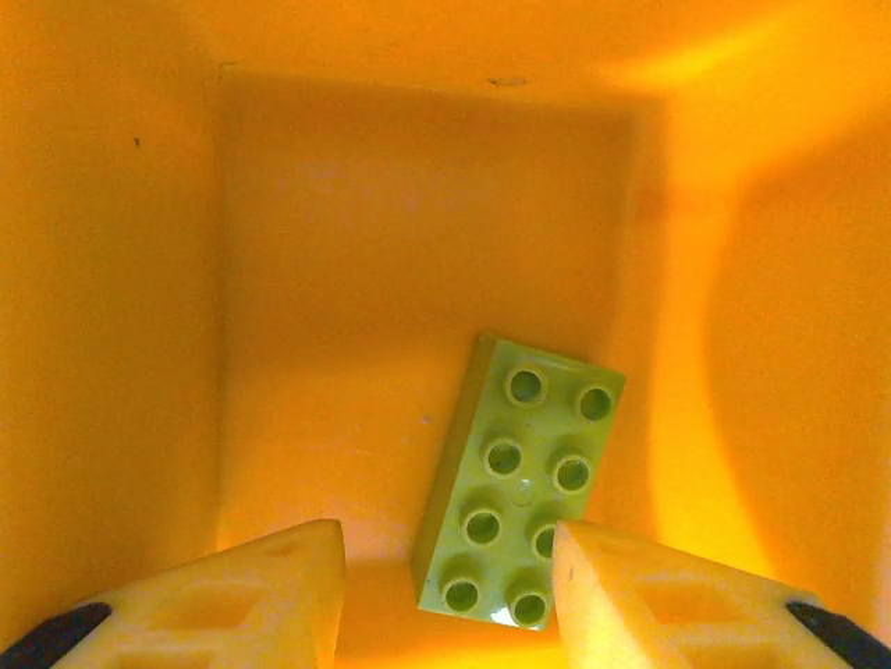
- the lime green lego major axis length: 6.2 cm
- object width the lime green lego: 3.5 cm
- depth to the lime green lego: 12.0 cm
